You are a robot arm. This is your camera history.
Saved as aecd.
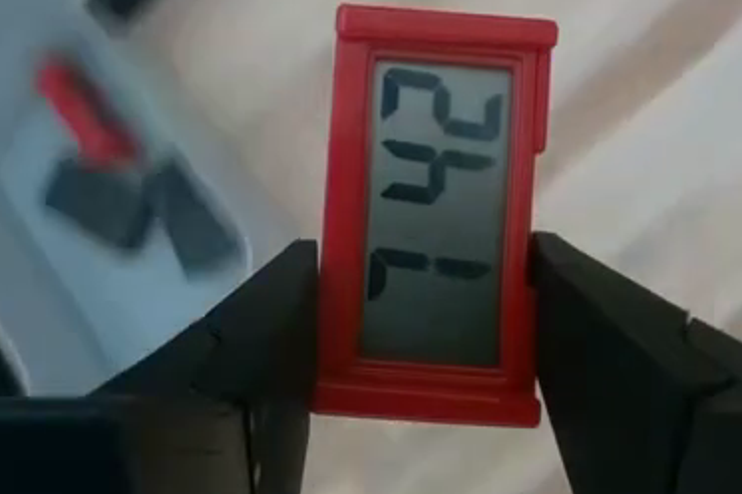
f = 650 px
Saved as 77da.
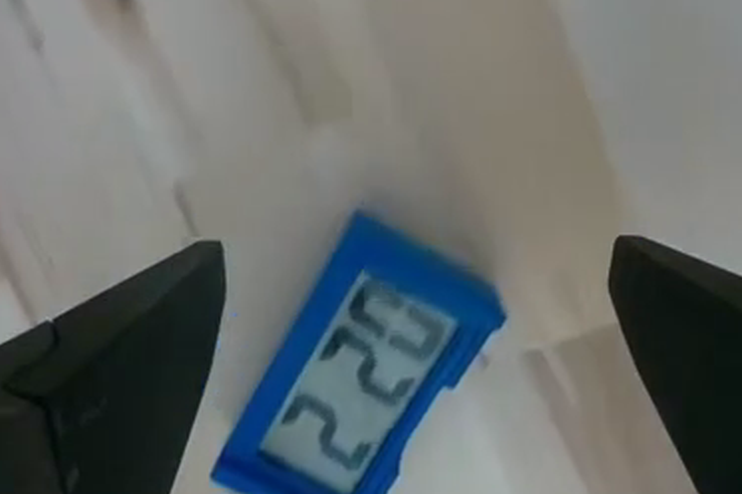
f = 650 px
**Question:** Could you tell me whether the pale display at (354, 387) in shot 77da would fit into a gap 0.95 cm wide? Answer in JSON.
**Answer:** {"value": false}

